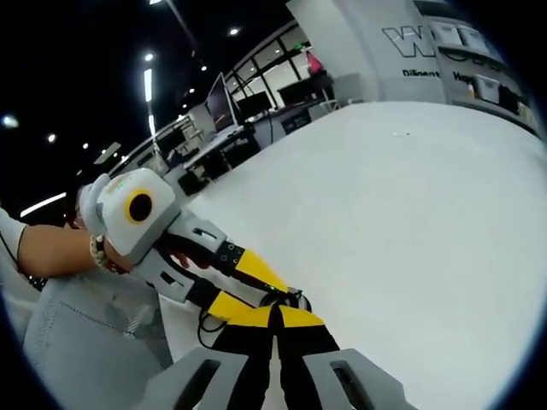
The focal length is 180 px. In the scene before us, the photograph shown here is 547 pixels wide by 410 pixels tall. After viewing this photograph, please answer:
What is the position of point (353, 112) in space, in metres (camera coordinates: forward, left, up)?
(0.666, -0.352, 0.474)

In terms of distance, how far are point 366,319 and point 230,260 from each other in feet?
0.402

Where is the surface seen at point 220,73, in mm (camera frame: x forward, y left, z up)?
(499, 206, 538)

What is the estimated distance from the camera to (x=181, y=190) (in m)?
3.441

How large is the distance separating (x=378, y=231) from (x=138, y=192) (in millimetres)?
224

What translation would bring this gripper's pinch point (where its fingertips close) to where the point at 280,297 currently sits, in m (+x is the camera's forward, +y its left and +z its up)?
(0.015, 0.000, -0.006)

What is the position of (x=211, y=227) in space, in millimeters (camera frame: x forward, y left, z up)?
(164, 61, -10)

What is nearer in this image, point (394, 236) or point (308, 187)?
point (394, 236)

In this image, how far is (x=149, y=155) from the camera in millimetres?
4123

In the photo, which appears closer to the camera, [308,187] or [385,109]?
[308,187]

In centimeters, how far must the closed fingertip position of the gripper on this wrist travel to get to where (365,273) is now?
7.9

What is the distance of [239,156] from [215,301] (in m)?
2.681

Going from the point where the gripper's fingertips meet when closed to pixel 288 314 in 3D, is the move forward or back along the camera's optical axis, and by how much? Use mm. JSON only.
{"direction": "back", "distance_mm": 32}

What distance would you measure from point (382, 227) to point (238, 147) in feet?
8.686

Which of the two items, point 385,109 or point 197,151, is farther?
point 197,151

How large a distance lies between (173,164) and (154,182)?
12.837 ft

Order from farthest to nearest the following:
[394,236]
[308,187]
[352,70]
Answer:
[352,70], [308,187], [394,236]

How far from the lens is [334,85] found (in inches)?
70.04

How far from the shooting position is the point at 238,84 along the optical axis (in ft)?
12.186

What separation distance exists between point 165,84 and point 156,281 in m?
4.249

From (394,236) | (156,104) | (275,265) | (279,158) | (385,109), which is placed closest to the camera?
(394,236)

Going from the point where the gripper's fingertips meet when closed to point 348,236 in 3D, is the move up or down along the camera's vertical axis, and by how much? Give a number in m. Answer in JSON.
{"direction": "up", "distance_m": 0.040}

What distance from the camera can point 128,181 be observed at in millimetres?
101

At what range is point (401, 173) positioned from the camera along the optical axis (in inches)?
8.78

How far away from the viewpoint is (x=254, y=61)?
3010mm

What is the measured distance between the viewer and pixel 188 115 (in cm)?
426.2

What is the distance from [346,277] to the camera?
0.490 feet
